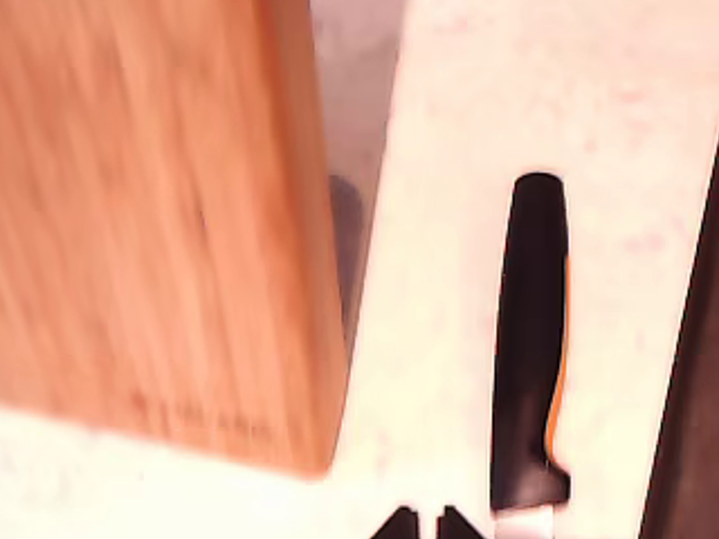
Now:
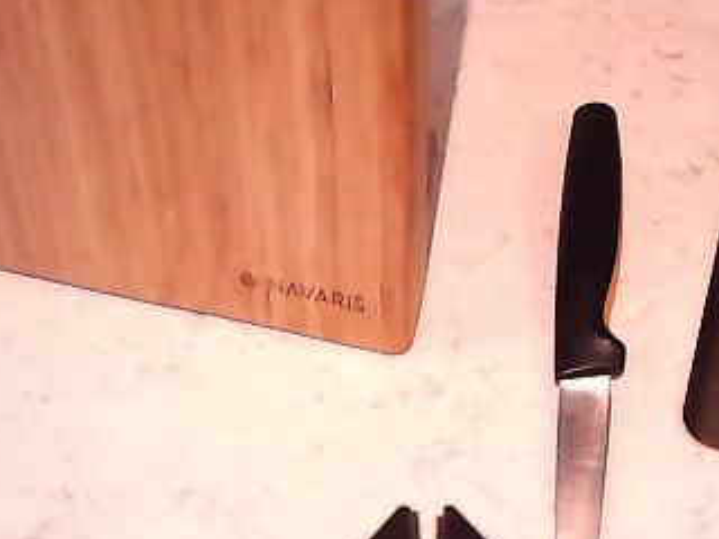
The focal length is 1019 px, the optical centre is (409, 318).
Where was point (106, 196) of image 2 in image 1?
out of view
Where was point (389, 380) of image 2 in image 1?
[307, 510]
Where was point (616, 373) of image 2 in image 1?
[561, 503]
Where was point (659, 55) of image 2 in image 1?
[616, 94]
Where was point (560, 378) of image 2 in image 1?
[497, 510]
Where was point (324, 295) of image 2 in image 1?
[225, 421]
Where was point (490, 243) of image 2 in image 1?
[422, 336]
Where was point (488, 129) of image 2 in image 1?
[422, 190]
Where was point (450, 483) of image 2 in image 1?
out of view
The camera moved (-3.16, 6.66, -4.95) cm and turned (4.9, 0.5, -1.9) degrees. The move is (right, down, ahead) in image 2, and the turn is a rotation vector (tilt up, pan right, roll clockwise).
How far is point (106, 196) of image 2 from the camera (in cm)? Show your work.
In image 1: out of view, so can't triangulate
Depth: about 37.8 cm
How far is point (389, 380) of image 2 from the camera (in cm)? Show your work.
In image 1: (307, 510)
Lens distortion: small
Corrected for the turn = (307, 510) rotated by (-4.9, -0.5, 1.9) degrees = (288, 598)
Shift in y = 598 - 380 = 218 px
Pixels from centre = 598 - 318 = 280 px
Depth = (focal length * move down - pixels from centre * move ahead) / shift = (1019 * 6.66 - 280 * (-4.95)) / 218 = (6786.54 - (-1386)) / 218 = 8172.54 / 218 = 37.5 cm
